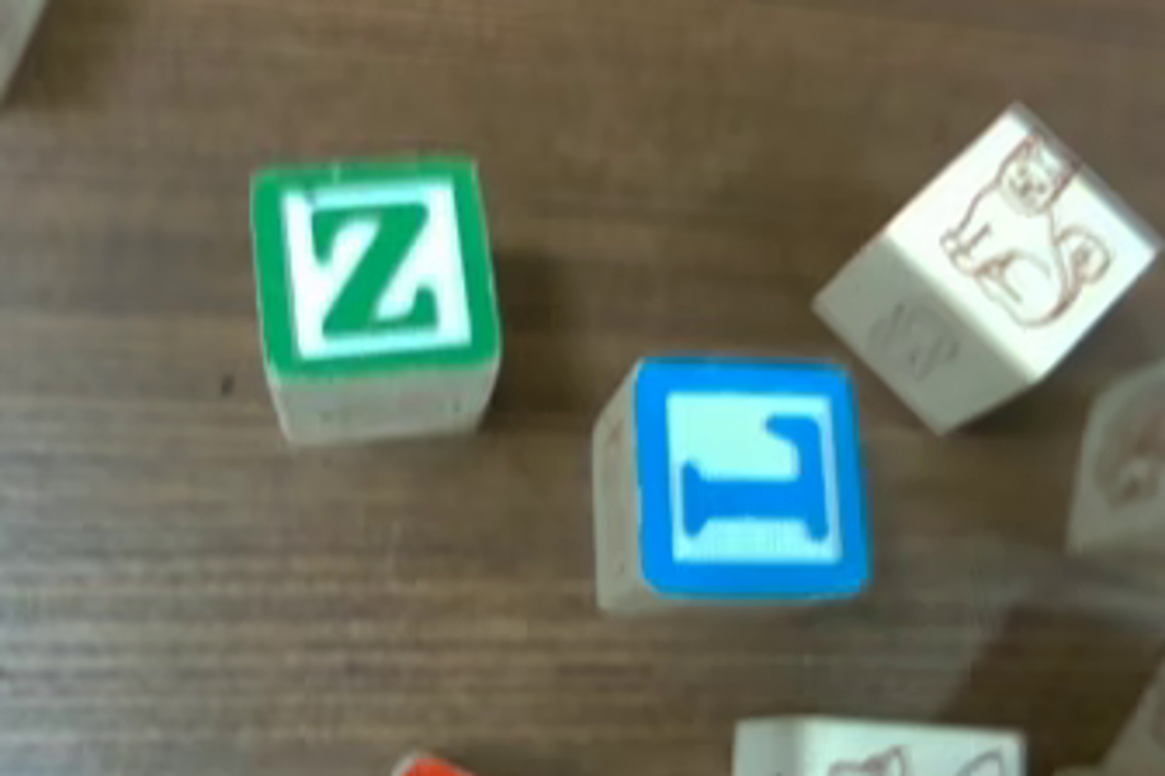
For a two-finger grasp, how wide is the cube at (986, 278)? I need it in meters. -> Close to 0.042 m.
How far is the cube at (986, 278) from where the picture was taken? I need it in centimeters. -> 15.7 cm.
